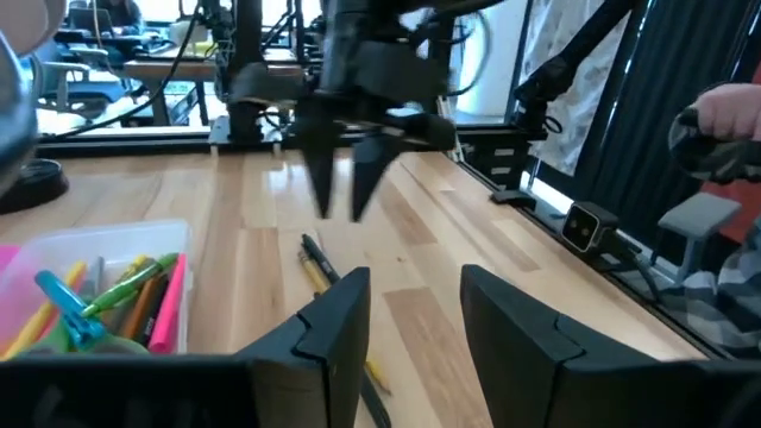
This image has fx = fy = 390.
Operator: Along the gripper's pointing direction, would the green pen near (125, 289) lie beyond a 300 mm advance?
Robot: No
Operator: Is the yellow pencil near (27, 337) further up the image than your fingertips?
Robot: No
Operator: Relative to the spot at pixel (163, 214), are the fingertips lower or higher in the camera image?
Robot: Lower
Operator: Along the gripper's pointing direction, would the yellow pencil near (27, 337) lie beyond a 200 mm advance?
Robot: No
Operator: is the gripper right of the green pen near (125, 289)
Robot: Yes
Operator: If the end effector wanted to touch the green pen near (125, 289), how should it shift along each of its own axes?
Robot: 217 mm to the left; 102 mm down; 170 mm forward
